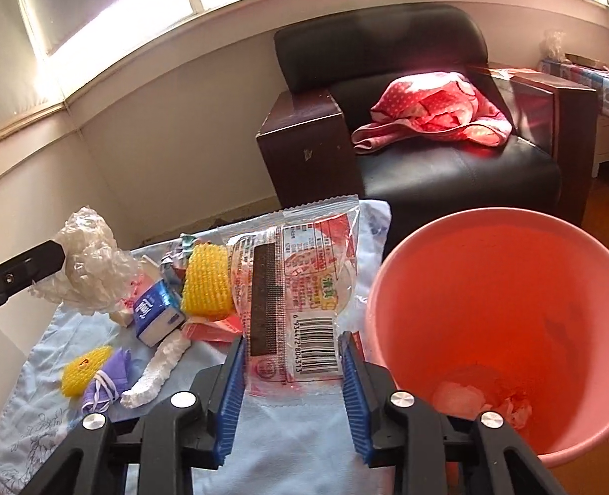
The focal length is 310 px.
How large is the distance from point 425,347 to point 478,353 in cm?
9.2

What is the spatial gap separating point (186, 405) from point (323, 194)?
0.606m

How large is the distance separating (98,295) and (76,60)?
1610mm

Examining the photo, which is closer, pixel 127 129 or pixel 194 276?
pixel 194 276

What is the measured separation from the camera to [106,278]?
0.418 ft

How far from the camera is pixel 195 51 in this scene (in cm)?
99.1

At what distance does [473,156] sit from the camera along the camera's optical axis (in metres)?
0.670

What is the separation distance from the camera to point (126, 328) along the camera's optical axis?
329 millimetres

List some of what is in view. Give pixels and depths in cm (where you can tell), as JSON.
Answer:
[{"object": "bench", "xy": [291, 472], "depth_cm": 15.9}, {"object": "pink bucket", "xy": [510, 328], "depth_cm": 28.4}, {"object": "tissue pack", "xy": [156, 310], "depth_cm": 28.2}, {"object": "white foam strip", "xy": [156, 372], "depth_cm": 24.6}, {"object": "purple mask", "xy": [111, 377], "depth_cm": 23.8}, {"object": "clear snack wrapper", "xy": [298, 290]}]

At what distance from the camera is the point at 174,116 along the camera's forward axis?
3.805 feet

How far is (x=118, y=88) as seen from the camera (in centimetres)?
102.5

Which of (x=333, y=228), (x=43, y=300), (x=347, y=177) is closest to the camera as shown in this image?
(x=333, y=228)

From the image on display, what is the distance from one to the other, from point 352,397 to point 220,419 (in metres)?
0.041

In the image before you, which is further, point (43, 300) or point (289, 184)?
point (43, 300)

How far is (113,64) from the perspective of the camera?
93.9 cm

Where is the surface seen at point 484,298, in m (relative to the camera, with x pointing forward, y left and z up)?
(0.282, -0.191, -0.051)

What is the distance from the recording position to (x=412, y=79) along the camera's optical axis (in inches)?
30.04

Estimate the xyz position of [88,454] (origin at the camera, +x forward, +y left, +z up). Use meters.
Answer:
(0.047, 0.051, -0.049)
